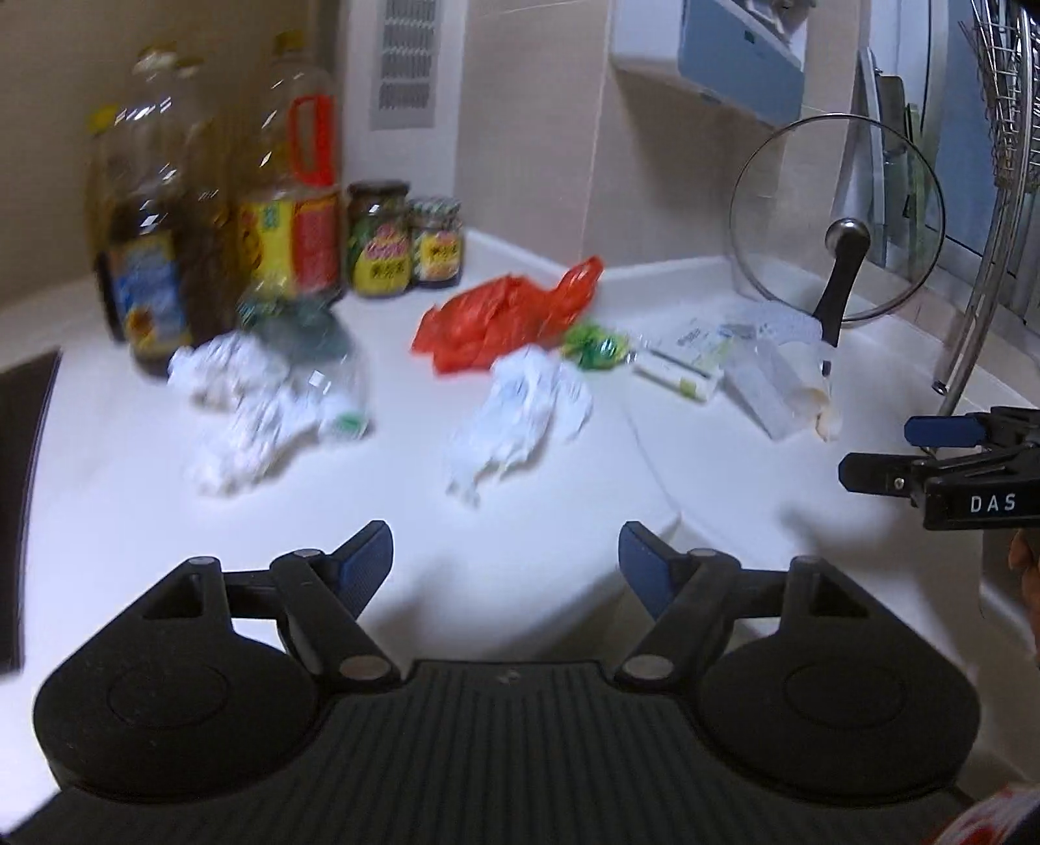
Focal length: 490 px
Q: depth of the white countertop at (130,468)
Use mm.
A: 255 mm
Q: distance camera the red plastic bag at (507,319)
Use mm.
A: 372 mm
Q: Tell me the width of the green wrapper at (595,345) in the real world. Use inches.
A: 1.5 in
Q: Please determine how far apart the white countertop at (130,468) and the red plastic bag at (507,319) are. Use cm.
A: 30.2 cm
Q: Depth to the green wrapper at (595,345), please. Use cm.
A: 39.2 cm
